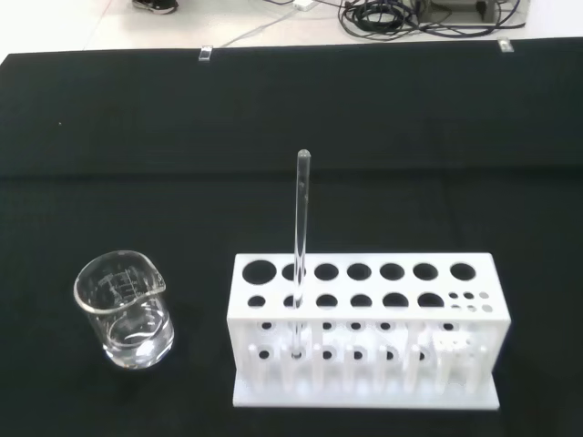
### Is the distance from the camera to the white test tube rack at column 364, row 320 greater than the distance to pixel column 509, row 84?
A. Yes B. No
B. No

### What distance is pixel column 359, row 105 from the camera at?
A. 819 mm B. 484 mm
A. 819 mm

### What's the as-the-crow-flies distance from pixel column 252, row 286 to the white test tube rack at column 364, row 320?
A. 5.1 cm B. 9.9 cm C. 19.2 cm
B. 9.9 cm

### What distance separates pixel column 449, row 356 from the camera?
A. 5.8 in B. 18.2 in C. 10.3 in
B. 18.2 in

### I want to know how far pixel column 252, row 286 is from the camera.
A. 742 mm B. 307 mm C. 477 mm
C. 477 mm

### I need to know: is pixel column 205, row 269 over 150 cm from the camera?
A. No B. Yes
A. No

